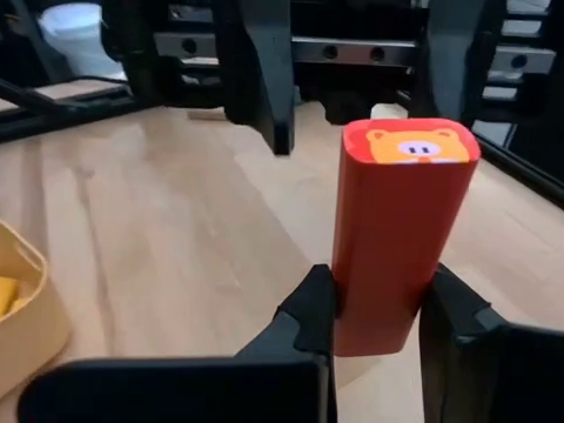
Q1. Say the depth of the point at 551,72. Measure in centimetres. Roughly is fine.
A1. 15 cm.

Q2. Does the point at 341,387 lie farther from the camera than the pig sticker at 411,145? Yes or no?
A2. Yes.

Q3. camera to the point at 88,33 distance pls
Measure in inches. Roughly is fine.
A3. 74 in.

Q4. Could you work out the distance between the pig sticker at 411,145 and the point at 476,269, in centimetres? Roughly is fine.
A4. 35 cm.

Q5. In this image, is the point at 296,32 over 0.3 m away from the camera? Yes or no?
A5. No.

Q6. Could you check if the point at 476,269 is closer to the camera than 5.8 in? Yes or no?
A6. No.

